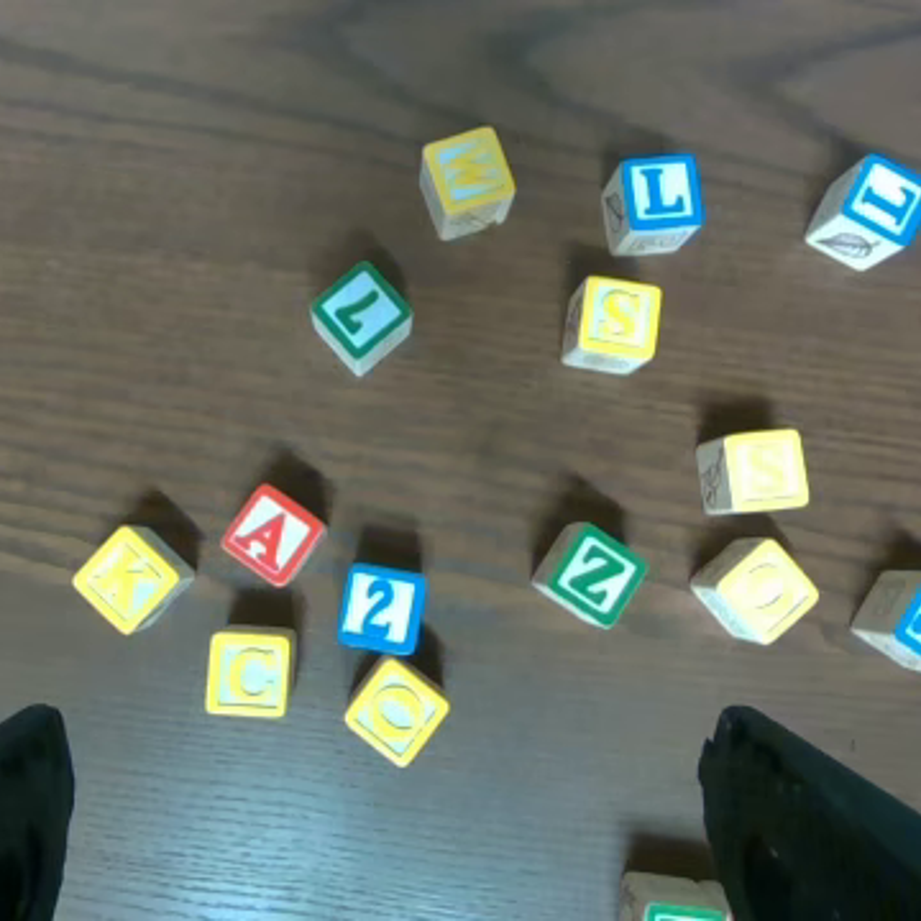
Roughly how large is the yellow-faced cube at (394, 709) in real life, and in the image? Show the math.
Physical size ≈ 3.1 cm
Edges: (361, 683), (428, 735)
Size in pixels = √((428 − 361)² + (735 − 683)²) = 85 px
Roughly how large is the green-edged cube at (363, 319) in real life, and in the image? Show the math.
Physical size ≈ 3.4 cm
Edges: (333, 285), (390, 350)
Size in pixels = √((390 − 333)² + (350 − 285)²) = 86 px
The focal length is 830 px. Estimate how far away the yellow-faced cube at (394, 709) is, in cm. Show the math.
Depth = focal length × physical size / size in pixels = 830 × 3.1 / 85 = 30.3 cm
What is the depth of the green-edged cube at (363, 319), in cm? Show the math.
Depth = focal length × physical size / size in pixels = 830 × 3.4 / 86 = 32.8 cm
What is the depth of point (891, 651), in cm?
32.8
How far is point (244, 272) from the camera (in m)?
0.357
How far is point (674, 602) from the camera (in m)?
0.343
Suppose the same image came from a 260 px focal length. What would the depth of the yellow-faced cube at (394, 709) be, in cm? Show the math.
Depth = focal length × physical size / size in pixels = 260 × 3.1 / 85 = 9.5 cm
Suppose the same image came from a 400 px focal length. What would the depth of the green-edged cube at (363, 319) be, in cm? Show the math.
Depth = focal length × physical size / size in pixels = 400 × 3.4 / 86 = 15.8 cm
